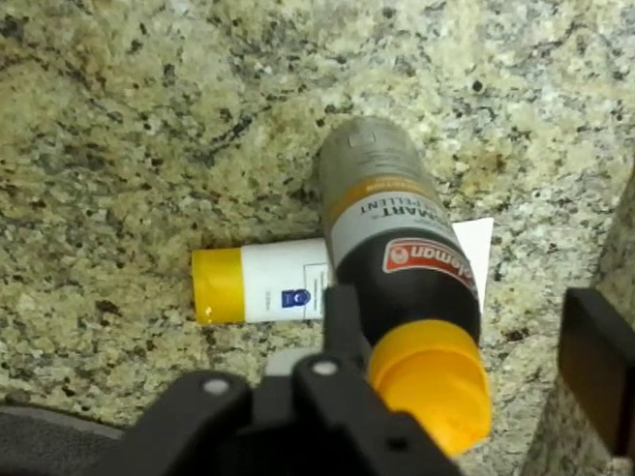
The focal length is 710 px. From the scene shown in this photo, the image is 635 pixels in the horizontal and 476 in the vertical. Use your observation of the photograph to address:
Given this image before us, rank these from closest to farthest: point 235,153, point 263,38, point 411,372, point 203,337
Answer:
point 411,372 < point 263,38 < point 235,153 < point 203,337

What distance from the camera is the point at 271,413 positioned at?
119mm

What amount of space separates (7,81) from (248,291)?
6.02 inches

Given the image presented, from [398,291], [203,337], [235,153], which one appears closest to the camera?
[398,291]

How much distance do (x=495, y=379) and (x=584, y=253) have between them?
9.7 centimetres

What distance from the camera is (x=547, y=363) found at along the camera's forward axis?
1.417 feet

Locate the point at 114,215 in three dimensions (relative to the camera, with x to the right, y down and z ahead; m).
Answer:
(-0.106, -0.012, 0.376)

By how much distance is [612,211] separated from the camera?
38.5cm

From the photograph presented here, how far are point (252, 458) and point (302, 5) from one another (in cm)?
25.9

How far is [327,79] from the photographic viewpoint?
346 mm

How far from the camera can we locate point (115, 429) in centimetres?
43.7

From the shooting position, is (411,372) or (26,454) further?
(26,454)

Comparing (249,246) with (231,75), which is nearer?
(231,75)

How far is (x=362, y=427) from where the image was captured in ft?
0.326

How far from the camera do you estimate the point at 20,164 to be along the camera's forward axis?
36.3 cm

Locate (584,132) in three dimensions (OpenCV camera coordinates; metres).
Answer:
(0.137, -0.055, 0.363)

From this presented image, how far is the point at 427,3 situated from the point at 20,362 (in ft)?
0.989

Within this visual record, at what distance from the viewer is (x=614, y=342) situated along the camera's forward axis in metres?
0.138

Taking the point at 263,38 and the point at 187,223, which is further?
the point at 187,223

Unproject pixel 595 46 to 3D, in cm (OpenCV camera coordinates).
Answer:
(13.5, -9.3, 34.2)

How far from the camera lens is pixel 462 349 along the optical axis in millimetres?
193

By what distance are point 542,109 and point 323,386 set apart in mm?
278

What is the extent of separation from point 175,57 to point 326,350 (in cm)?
24.0
